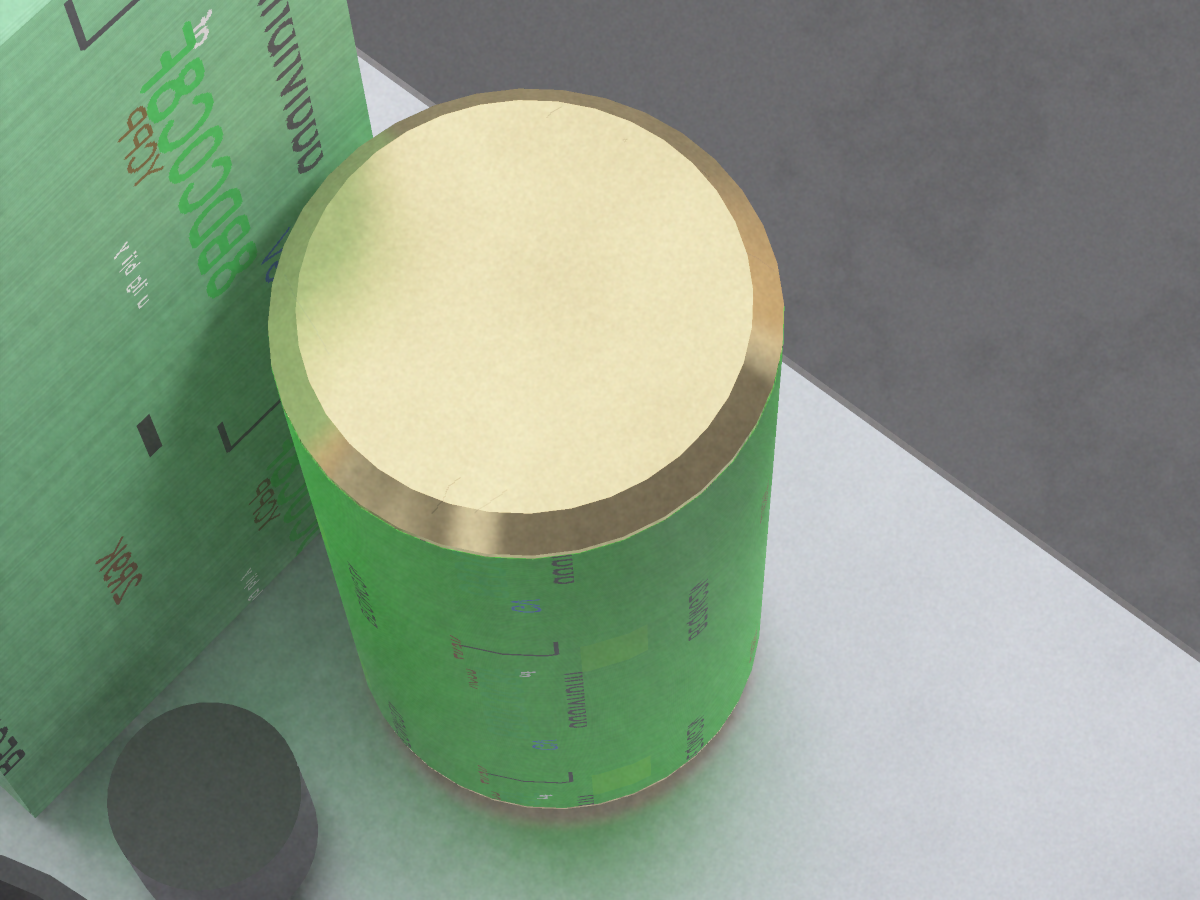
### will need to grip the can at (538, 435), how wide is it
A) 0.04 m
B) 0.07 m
B)

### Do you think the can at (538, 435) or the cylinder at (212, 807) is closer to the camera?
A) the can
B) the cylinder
A)

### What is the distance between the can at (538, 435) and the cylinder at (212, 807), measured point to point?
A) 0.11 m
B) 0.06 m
A)

